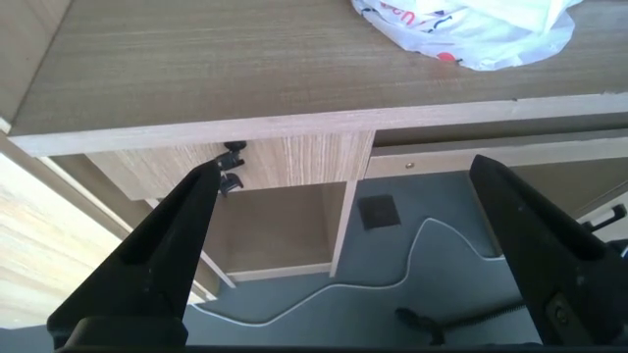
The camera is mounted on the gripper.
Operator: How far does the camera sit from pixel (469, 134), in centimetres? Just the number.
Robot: 41.5
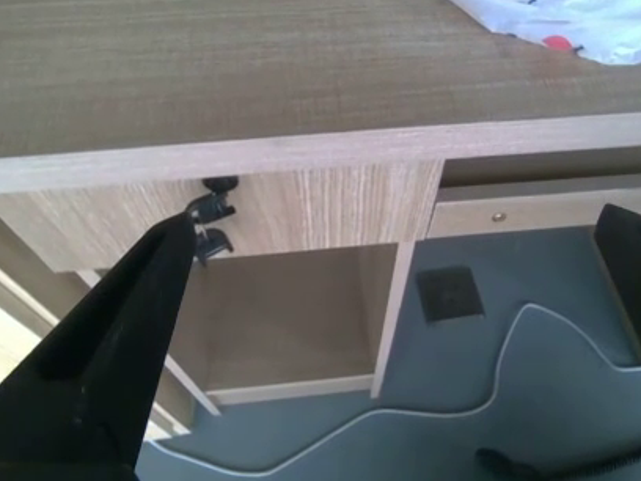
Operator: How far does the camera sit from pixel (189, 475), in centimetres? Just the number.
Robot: 87.6
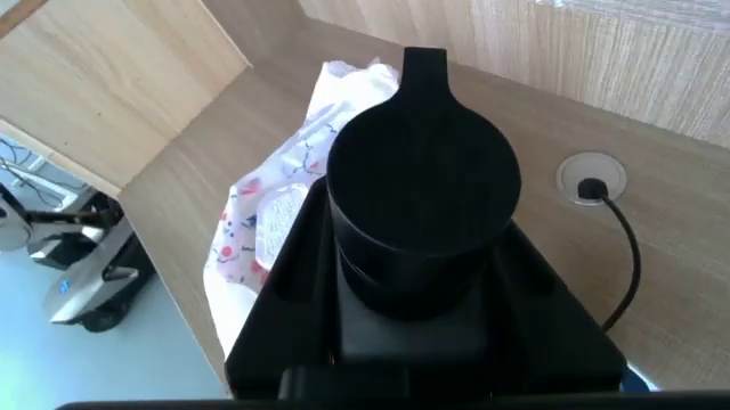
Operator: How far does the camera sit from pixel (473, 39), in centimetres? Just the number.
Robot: 43.9
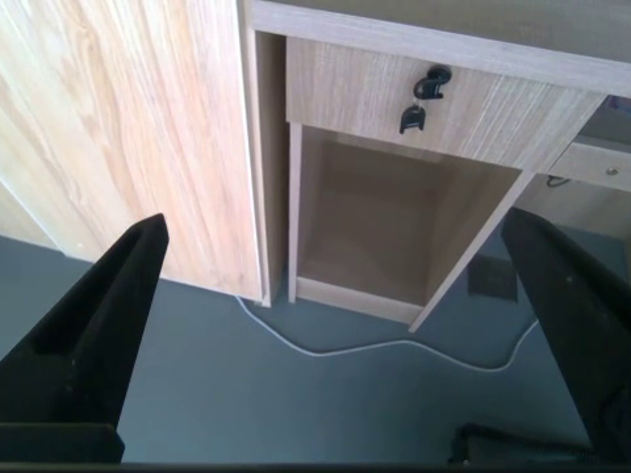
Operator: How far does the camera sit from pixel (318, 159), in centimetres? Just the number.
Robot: 76.4
